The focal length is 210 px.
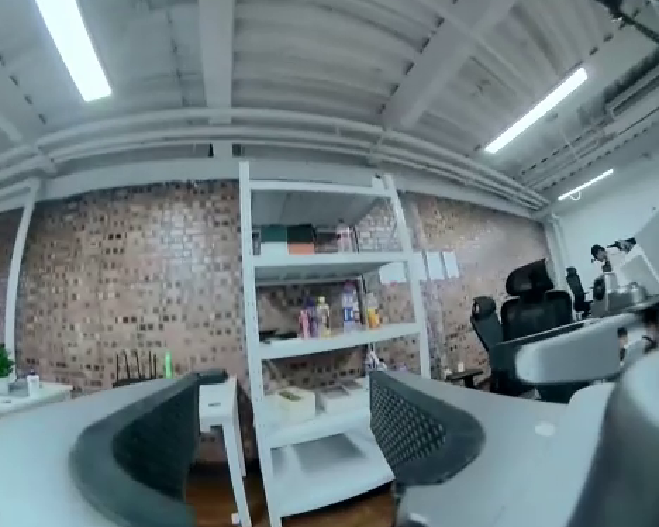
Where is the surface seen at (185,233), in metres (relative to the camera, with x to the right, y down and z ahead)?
(-1.098, -0.247, 1.388)

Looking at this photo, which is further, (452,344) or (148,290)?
(452,344)

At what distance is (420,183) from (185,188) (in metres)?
2.54

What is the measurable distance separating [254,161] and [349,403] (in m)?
2.02

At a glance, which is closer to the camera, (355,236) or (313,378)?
(313,378)

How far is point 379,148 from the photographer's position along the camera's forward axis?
188.5 cm

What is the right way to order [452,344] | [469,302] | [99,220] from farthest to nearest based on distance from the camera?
[469,302] → [452,344] → [99,220]

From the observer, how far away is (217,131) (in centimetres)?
133.1

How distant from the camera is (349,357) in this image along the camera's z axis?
162.4cm

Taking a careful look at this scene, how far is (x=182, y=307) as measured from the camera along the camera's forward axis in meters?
1.25

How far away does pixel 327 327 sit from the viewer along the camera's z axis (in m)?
1.06

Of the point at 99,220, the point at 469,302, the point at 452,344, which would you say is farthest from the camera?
the point at 469,302

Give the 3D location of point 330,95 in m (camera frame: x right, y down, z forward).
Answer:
(0.065, -1.511, 1.653)

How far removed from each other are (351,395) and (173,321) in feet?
4.14

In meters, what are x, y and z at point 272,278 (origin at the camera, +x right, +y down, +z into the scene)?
(-0.401, 0.104, 1.458)

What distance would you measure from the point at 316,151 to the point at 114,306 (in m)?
2.29

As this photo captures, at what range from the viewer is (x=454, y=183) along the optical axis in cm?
281.9

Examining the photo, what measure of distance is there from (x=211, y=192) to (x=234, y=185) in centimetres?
20.3

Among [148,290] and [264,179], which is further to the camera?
[264,179]

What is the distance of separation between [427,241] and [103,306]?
304.5 centimetres

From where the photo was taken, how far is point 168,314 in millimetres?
1200

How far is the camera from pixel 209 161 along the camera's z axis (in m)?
1.60

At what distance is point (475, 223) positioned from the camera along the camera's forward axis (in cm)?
280.0
